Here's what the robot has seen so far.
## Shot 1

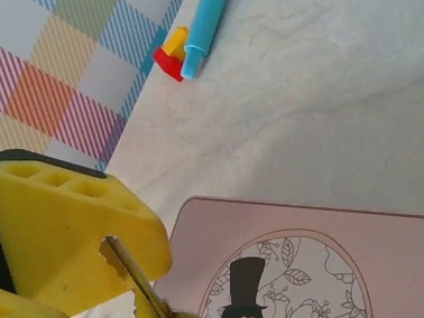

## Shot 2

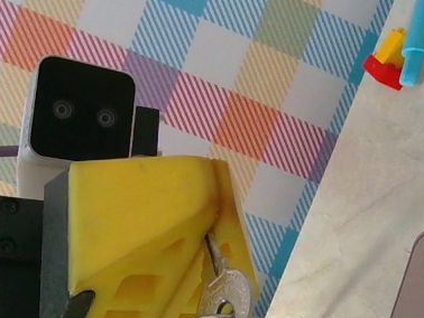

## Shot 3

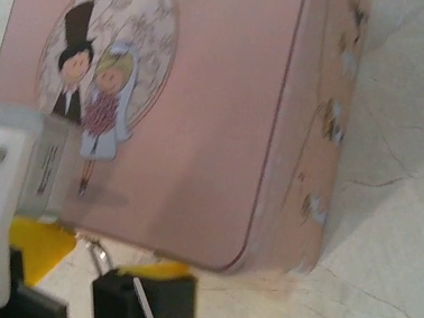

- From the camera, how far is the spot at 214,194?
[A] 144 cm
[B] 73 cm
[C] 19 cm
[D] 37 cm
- C
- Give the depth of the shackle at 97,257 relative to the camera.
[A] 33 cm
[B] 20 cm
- A
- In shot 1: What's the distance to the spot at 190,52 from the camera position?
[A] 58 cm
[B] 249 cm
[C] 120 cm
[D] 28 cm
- A
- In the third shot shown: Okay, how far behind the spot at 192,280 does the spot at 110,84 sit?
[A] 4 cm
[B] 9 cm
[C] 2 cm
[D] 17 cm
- A
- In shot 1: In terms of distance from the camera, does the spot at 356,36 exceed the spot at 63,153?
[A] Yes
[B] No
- B
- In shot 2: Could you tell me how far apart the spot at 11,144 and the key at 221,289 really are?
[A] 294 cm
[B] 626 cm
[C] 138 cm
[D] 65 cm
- D
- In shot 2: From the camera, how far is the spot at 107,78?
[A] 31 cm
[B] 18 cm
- B
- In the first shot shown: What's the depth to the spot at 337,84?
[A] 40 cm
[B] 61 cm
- A
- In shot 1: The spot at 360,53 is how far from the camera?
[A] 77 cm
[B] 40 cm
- B
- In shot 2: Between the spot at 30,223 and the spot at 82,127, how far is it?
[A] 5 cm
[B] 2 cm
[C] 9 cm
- A
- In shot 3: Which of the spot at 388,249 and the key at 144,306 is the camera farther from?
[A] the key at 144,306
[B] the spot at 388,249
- B
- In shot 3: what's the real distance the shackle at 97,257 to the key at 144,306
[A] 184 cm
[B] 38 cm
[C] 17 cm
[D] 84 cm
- C
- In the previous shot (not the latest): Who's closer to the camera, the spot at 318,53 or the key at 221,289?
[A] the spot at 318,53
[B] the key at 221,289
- B
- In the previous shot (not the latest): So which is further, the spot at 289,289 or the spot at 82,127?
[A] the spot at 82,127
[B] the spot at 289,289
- B
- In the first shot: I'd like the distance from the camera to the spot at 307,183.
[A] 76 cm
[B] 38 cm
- B
